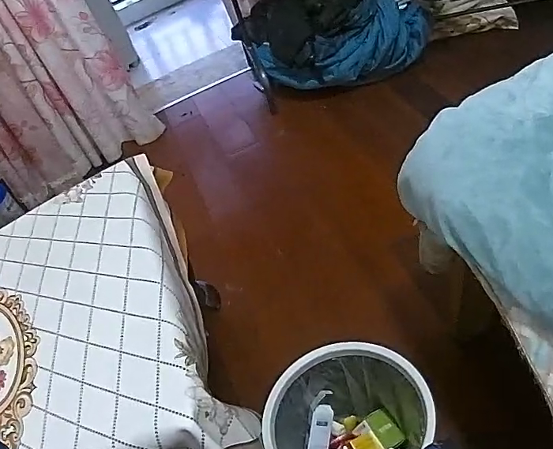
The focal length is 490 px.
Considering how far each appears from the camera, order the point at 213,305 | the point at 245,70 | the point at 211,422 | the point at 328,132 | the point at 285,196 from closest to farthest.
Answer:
the point at 211,422, the point at 213,305, the point at 285,196, the point at 328,132, the point at 245,70

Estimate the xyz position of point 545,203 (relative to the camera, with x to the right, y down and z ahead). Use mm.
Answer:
(295, -34, 477)

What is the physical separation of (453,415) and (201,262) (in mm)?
746

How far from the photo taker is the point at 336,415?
78.9cm

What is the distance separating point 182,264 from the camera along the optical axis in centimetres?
83.4

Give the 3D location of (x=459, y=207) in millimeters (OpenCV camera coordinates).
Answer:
(213, -25, 543)

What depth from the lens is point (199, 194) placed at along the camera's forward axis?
147.4cm

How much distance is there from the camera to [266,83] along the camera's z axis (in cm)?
161.0

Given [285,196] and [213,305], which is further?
[285,196]

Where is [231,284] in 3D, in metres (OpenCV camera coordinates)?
(-0.113, 0.149, 1.206)

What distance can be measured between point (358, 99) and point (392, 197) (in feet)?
1.563

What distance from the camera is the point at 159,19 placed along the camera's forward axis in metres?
2.732

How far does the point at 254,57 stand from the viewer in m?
1.608

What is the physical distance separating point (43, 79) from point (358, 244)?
114.6 cm

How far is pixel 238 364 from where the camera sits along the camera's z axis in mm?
1048

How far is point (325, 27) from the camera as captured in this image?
147.6 centimetres

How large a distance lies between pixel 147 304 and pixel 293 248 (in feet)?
2.055

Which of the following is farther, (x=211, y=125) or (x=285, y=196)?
(x=211, y=125)

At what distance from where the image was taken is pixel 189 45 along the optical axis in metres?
2.312

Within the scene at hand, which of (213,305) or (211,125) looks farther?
(211,125)

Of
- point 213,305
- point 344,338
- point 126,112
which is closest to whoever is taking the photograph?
point 344,338

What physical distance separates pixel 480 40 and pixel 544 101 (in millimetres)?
1357

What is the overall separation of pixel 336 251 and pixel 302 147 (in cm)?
42.9
